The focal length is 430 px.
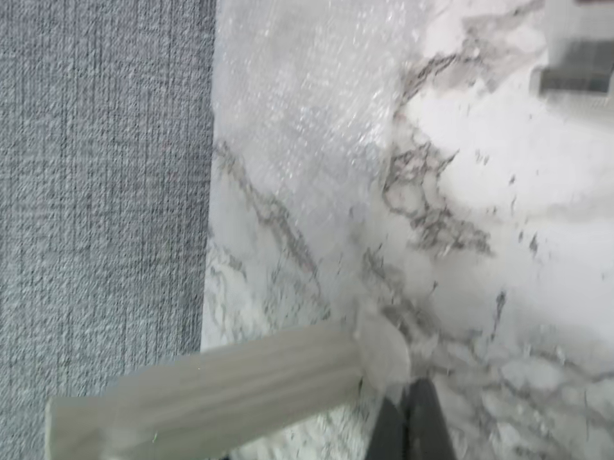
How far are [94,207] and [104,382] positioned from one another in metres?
0.26

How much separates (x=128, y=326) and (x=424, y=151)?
658 mm

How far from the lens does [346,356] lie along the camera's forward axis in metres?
0.34

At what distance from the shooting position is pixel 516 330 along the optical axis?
0.20 meters

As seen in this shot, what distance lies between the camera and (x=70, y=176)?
701 millimetres

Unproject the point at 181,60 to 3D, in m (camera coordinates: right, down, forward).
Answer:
(-0.185, -0.246, 0.700)

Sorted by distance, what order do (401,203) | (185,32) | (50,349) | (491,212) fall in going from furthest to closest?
(50,349) > (185,32) > (401,203) > (491,212)

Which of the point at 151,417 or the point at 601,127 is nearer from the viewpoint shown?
the point at 601,127

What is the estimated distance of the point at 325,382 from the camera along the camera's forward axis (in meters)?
0.33

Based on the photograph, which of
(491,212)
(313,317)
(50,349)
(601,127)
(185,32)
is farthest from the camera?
(50,349)

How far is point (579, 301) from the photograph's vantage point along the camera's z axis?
0.17 meters

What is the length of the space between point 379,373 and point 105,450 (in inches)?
6.33

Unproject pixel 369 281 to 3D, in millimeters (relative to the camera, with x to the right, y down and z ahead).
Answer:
(49, 35, 327)

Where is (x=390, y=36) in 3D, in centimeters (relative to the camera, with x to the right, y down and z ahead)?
(5.7, -12.4, 28.0)

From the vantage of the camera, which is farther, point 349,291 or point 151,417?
point 349,291

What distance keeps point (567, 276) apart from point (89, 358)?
76.1cm

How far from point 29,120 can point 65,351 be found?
1.050ft

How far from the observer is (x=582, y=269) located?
16.8 centimetres

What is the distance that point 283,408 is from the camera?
12.38 inches

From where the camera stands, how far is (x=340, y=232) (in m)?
0.36

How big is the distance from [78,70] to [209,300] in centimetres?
35.4

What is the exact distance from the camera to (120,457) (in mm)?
280

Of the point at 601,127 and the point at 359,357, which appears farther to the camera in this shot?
the point at 359,357
